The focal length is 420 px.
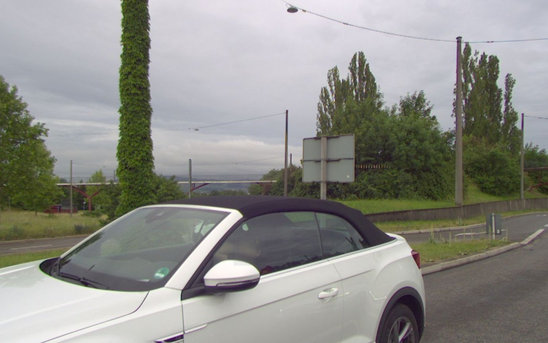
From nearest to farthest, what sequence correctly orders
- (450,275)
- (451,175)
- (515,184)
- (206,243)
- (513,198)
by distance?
(206,243) < (450,275) < (451,175) < (513,198) < (515,184)

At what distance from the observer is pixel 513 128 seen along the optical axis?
69.4 m

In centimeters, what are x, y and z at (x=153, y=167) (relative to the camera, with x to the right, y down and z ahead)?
(-416, -12, 1429)

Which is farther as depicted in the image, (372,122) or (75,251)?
(372,122)

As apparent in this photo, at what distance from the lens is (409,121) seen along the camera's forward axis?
114 feet

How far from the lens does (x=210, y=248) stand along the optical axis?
3863 mm

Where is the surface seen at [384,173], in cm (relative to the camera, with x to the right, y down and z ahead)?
(839, 18, 3314)

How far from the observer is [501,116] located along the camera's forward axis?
80843mm

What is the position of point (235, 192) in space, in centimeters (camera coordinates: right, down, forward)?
(-30, 16, 322)

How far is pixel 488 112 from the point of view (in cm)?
7241

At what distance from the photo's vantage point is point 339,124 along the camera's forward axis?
134 feet

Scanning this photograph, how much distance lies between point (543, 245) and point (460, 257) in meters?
6.89

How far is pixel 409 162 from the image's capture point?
34.6 metres

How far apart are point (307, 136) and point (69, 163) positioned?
69.5 meters

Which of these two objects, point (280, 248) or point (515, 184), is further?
point (515, 184)

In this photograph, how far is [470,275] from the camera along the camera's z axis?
8.88 metres

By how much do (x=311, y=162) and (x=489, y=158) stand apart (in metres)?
39.4

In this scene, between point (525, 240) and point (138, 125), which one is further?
point (525, 240)

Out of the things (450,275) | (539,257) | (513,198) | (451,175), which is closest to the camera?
(450,275)

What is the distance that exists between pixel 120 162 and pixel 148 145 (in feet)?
3.68

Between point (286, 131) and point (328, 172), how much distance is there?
29.1 meters

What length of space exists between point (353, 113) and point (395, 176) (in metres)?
5.97

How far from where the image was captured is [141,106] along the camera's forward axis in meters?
14.2
